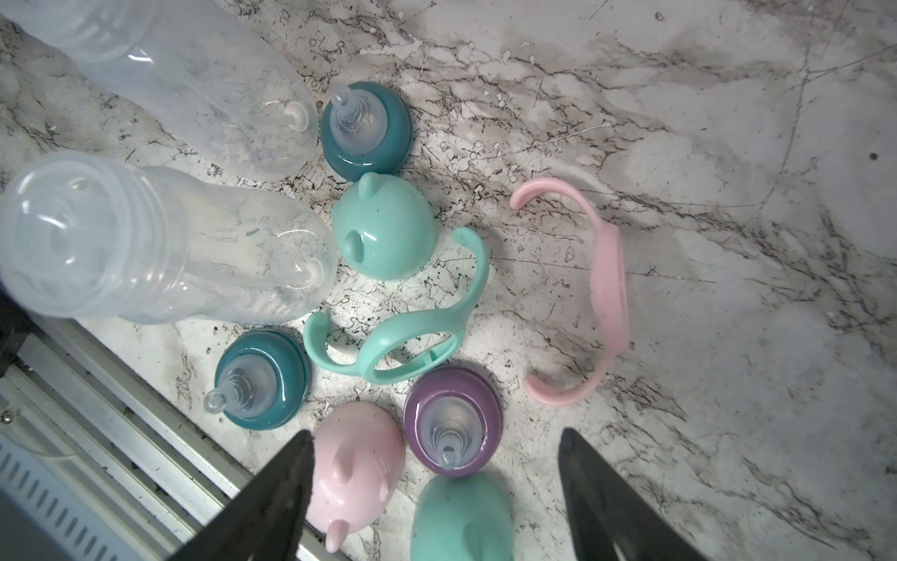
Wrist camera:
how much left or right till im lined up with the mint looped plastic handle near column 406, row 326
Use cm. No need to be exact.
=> left by 2
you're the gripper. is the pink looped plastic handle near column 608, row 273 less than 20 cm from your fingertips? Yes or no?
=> Yes.
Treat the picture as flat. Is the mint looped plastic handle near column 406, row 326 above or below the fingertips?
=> Above.
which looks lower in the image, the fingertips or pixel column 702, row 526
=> Pixel column 702, row 526.
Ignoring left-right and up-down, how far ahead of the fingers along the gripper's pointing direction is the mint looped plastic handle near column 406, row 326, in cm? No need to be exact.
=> 8
